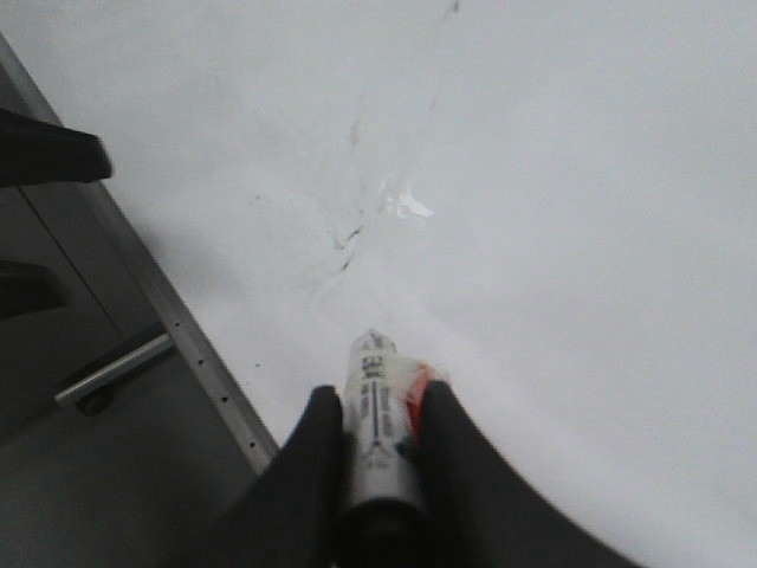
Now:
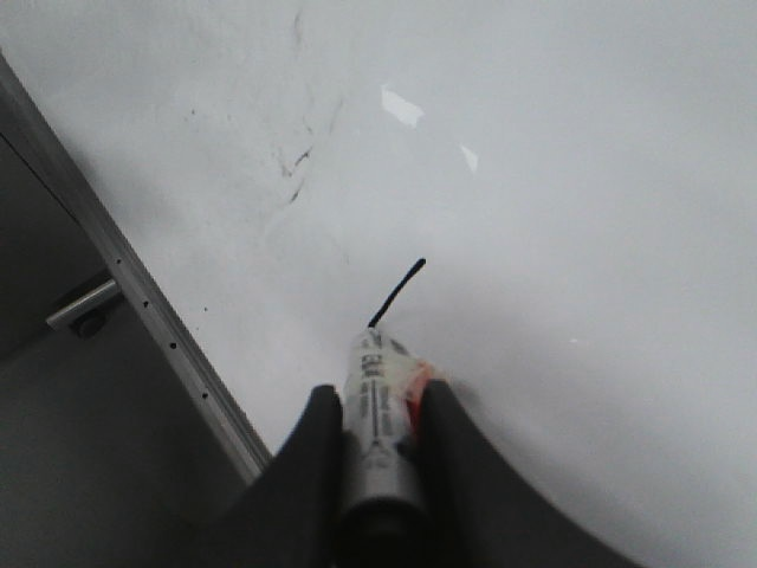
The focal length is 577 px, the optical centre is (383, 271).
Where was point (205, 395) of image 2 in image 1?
[252, 444]
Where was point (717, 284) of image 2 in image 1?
[701, 336]
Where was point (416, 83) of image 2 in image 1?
[454, 177]
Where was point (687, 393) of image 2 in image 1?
[682, 426]
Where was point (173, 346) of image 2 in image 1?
[225, 400]
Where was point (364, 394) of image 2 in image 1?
moved
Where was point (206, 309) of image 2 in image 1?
[258, 365]
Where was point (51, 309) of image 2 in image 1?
[62, 385]
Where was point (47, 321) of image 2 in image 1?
[56, 398]
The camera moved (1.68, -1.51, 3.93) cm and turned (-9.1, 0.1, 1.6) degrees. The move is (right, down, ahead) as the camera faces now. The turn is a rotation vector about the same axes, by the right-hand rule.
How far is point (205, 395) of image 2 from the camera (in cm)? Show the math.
Same point in image 1: (252, 444)
Lens distortion: small
Without the rotation = (252, 444) rotated by (9.1, -0.1, -1.6) degrees = (259, 351)
Disparity in x = 259 - 205 = 54 px
Pixels from centre = 259 - 383 = -124 px
Depth = (focal length × move right - pixels from centre × move ahead) / disparity = (577 × 1.68 - (-124) × 3.93) / 54 = (969.36 - (-487.32)) / 54 = 1456.68 / 54 = 27.0 cm
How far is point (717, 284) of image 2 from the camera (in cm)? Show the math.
Same point in image 1: (701, 336)
Lens distortion: small
Without the rotation = (701, 336) rotated by (9.1, -0.1, -1.6) degrees = (699, 235)
Disparity in y = 235 - 284 = -49 px
Pixels from centre = 235 - 271 = -36 px
Depth = (focal length × move down - pixels from centre × move ahead) / disparity = (577 × (-1.51) - (-36) × 3.93) / (-49) = (-871.27 - (-141.48)) / (-49) = -729.79 / (-49) = 14.9 cm
